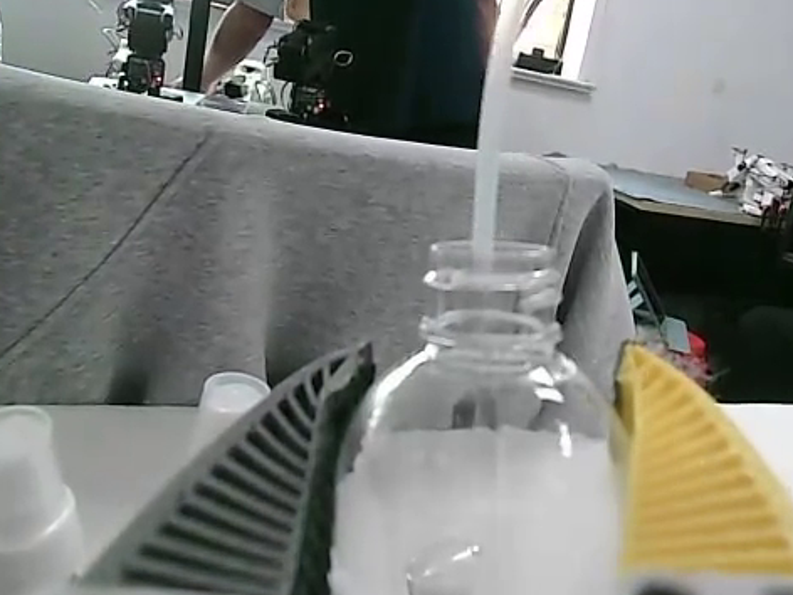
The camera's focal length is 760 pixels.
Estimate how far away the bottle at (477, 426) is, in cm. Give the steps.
Real size ≈ 3.5 cm
Endpoints: (352, 422), (619, 431)
Size in pixels = sqrt((619 - 352)^2 + (431 - 422)^2) = 267 px
Depth = focal length * real size / size in pixels = 760 * 3.5 / 267 = 10.0 cm
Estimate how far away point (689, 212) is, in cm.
199.8
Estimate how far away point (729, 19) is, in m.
2.75
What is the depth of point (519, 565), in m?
0.09
